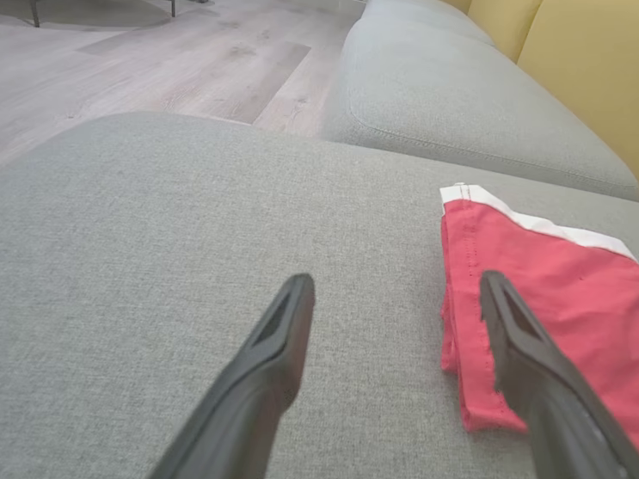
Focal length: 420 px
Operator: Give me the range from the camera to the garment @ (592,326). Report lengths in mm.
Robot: about 202mm
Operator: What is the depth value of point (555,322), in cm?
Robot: about 20.3cm
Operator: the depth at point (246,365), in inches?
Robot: about 3.2in
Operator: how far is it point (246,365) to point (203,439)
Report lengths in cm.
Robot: about 1.6cm
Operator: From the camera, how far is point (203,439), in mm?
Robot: about 66mm
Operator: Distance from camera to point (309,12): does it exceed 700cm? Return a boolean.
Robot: false
